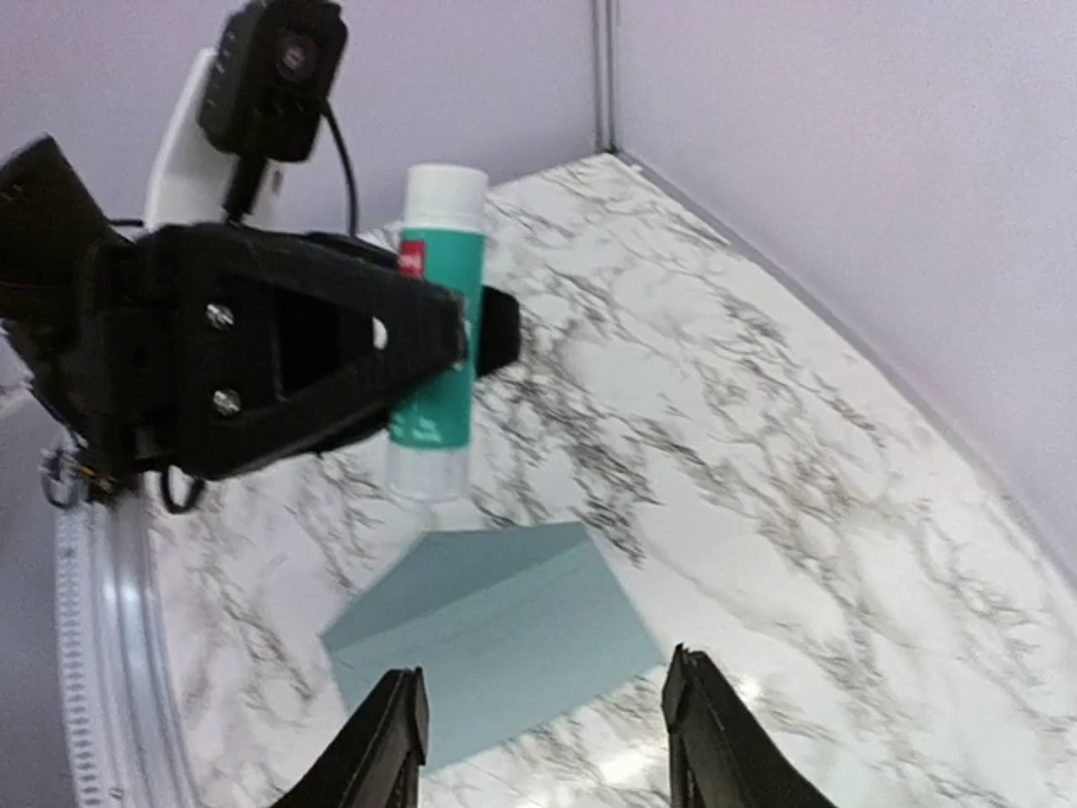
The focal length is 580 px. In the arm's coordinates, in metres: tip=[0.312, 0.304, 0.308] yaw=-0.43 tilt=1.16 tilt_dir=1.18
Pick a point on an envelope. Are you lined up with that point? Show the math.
Envelope: at (517, 623)
Where the gripper would land if lowered vertically: (567, 778)
Error right in the image ~ -0.032 m
Error up in the image ~ 0.112 m
Image right, in the arm's axes = (cos(yaw), sin(yaw)) = (cos(-0.43), sin(-0.43)) = (0.909, -0.417)
Image up, in the arm's axes = (-sin(yaw), cos(yaw)) = (0.417, 0.909)
Move = error right * image right + error up * image up = -0.032 * (0.909, -0.417) + 0.112 * (0.417, 0.909) = (0.018, 0.115) m
New position = tip + move = (0.312, 0.304) + (0.018, 0.115) = (0.330, 0.419) m
Length of the move = sqrt(0.018**2 + 0.115**2) = 0.116 m
Lined up (within 0.02 m)? 0.116 >= 0.02, so no
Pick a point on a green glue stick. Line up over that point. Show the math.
Green glue stick: at (443, 236)
Where the gripper would land if lowered vertically: (567, 778)
Error right in the image ~ -0.015 m
Error up in the image ~ 0.082 m
Image right, in the arm's axes = (cos(yaw), sin(yaw)) = (cos(-0.43), sin(-0.43)) = (0.909, -0.417)
Image up, in the arm's axes = (-sin(yaw), cos(yaw)) = (0.417, 0.909)
Move = error right * image right + error up * image up = -0.015 * (0.909, -0.417) + 0.082 * (0.417, 0.909) = (0.021, 0.081) m
New position = tip + move = (0.312, 0.304) + (0.021, 0.081) = (0.333, 0.385) m
Length of the move = sqrt(0.021**2 + 0.081**2) = 0.084 m
Lined up to begin with (within 0.02 m)? 0.084 >= 0.02, so no
